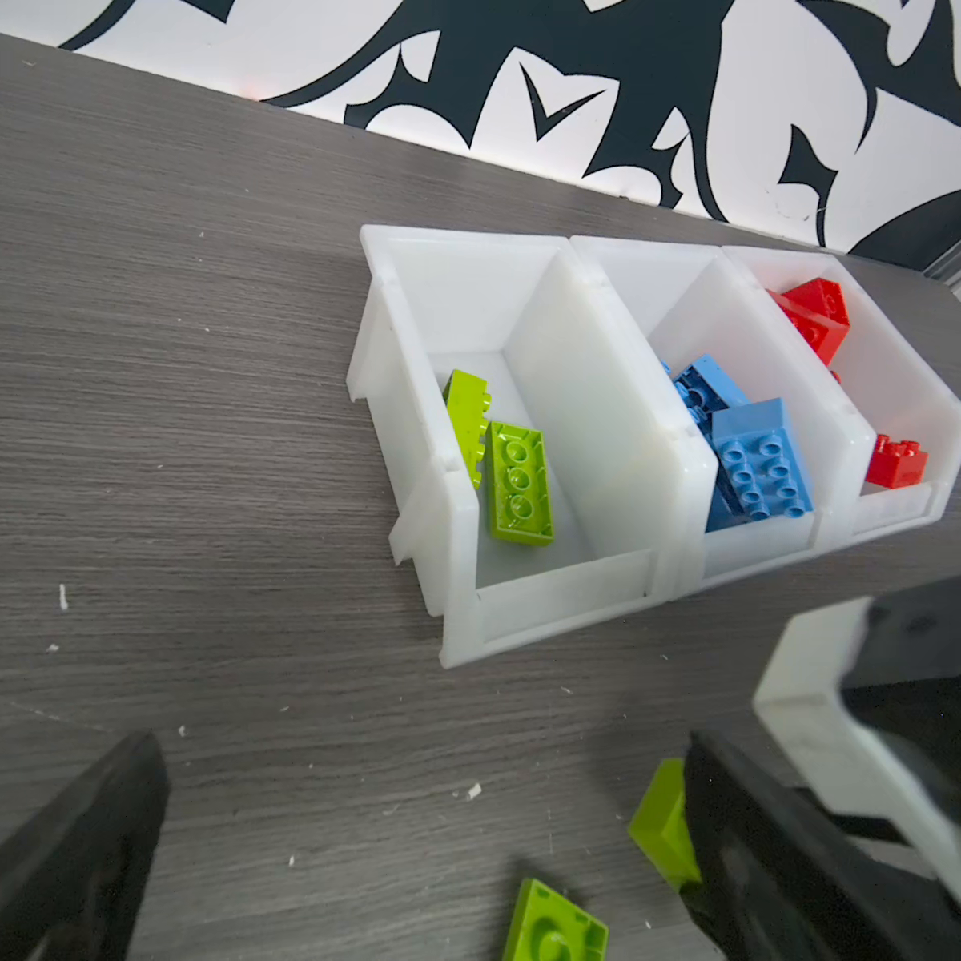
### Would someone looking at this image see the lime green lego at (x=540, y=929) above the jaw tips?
No

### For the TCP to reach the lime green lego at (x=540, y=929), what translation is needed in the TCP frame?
4.5 centimetres to the right / 14.0 centimetres down / 4.0 centimetres forward

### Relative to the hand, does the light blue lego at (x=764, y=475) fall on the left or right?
Right

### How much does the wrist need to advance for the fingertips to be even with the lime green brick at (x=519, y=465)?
About 19.7 centimetres

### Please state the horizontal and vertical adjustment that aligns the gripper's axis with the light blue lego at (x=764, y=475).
18.3 centimetres to the right / 4.5 centimetres down

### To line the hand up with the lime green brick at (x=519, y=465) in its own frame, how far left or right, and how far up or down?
5.8 centimetres to the right / 4.6 centimetres down

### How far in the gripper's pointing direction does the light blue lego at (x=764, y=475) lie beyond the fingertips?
About 18.3 centimetres

